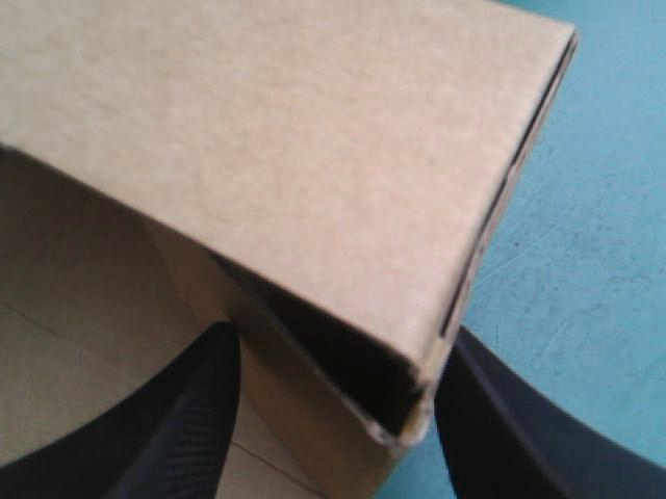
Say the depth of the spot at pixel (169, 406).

Roughly 82 millimeters.

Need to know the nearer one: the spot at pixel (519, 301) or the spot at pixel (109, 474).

The spot at pixel (109, 474).

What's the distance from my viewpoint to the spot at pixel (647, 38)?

Roughly 359 millimeters.

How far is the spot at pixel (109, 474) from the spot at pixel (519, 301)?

Roughly 248 millimeters.

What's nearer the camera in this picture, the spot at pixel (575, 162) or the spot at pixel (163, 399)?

The spot at pixel (163, 399).

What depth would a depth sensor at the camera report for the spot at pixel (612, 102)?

Roughly 335 millimeters.

